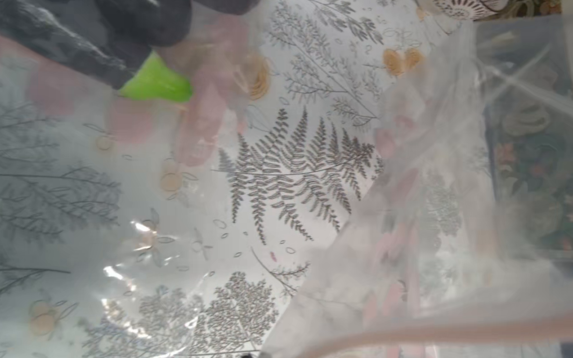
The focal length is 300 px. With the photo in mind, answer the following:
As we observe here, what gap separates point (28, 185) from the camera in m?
0.141

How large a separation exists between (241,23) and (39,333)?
0.224 m

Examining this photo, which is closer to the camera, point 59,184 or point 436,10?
point 59,184

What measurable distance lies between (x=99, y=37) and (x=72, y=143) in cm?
5.5

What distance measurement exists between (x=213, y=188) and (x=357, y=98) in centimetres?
16.7

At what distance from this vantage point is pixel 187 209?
187 mm

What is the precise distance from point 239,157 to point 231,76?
56mm

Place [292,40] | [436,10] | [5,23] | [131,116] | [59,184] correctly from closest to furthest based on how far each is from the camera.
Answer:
[5,23] < [59,184] < [131,116] < [292,40] < [436,10]

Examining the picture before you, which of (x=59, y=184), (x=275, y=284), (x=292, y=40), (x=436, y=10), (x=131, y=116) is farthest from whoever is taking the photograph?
(x=436, y=10)

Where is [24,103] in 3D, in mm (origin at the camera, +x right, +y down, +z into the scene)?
(-138, -37, 146)

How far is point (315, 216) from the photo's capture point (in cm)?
24.5

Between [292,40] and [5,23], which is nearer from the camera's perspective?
[5,23]

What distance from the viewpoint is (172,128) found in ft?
0.620

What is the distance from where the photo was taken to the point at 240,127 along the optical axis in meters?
0.218

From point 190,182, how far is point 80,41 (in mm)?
91

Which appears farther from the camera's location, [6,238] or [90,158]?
[90,158]

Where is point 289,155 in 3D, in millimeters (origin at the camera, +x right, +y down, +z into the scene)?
(1, -17, 240)

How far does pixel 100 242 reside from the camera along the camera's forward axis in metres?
0.156

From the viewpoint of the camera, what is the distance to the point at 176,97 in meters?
0.170

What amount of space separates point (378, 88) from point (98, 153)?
0.842 feet

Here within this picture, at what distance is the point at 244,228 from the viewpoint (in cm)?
20.8

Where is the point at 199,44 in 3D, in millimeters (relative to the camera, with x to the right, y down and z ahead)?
(-62, -87, 209)

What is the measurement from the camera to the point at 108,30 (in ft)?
0.472
